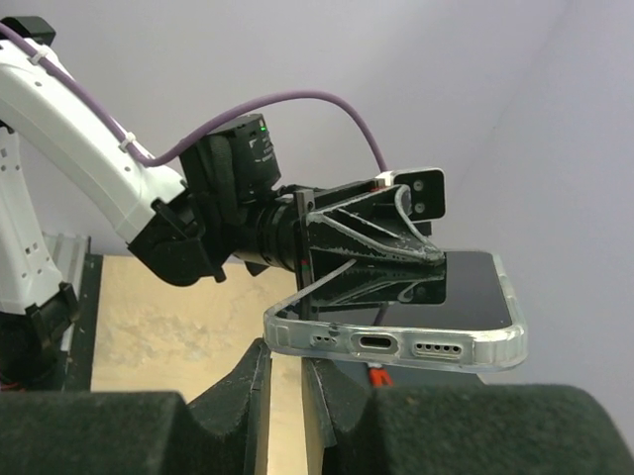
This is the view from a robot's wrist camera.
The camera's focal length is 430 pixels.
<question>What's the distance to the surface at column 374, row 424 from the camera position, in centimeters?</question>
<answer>Approx. 4.1 cm.</answer>
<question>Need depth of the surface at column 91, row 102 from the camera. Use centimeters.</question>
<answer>Approx. 35.3 cm.</answer>
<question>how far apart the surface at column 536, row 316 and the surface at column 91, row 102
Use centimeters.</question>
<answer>Approx. 76.7 cm.</answer>
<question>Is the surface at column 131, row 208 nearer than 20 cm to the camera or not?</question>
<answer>No.</answer>
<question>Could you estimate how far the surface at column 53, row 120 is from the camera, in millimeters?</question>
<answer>Approx. 331 mm.</answer>
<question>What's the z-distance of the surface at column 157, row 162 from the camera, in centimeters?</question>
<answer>Approx. 35.7 cm.</answer>
